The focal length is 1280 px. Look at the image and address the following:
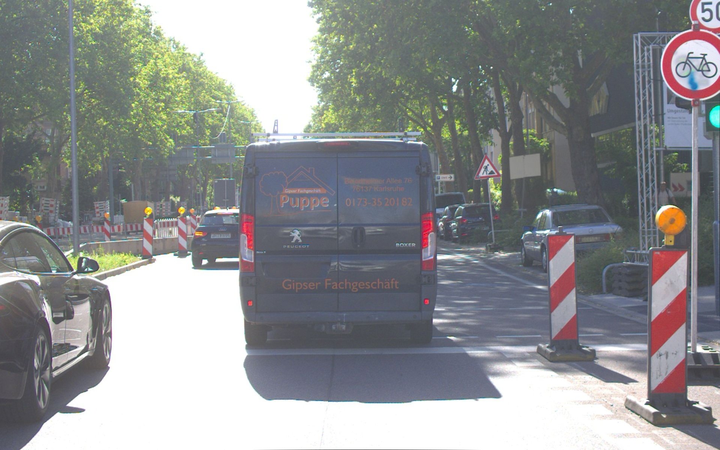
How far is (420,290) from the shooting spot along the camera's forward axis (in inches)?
499

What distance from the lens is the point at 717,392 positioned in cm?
1023

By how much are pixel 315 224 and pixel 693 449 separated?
5.34m

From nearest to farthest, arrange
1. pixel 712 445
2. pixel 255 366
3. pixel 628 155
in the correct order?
pixel 712 445 < pixel 255 366 < pixel 628 155

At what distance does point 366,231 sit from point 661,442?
4845mm

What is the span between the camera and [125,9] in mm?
72868

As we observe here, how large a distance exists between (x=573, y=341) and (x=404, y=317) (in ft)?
5.40

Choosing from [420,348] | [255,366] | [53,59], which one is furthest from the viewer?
[53,59]

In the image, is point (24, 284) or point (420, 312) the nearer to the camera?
point (24, 284)

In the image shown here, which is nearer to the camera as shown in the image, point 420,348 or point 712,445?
point 712,445

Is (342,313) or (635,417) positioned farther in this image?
(342,313)

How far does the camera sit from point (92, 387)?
10752 millimetres

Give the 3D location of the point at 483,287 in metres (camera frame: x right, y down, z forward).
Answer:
(2.29, 1.20, 23.27)

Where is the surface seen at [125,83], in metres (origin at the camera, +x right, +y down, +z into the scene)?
(-13.29, -7.83, 73.64)

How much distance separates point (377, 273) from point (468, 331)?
2.78m

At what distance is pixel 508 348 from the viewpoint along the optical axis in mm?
13232

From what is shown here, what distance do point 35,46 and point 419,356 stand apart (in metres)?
51.6

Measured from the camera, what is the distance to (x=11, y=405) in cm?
802

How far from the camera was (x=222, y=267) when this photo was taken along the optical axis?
1192 inches

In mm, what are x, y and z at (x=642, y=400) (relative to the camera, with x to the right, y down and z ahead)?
(2068, 1294, 9315)

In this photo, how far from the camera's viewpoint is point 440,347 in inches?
526

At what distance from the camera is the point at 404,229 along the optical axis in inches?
497

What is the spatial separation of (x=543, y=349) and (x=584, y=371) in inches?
53.3
